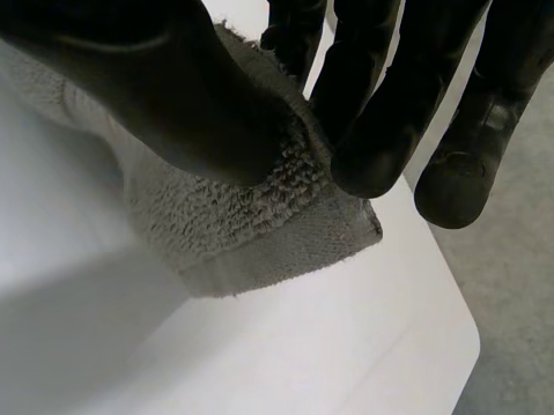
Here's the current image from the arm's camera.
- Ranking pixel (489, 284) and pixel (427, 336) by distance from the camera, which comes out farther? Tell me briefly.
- Looks like pixel (489, 284).
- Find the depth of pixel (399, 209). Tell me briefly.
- Close to 26.8 inches.
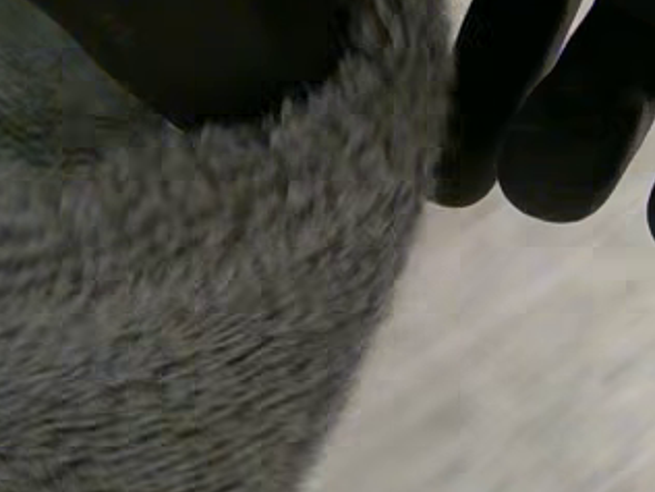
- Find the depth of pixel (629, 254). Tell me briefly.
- Close to 22.2 inches.
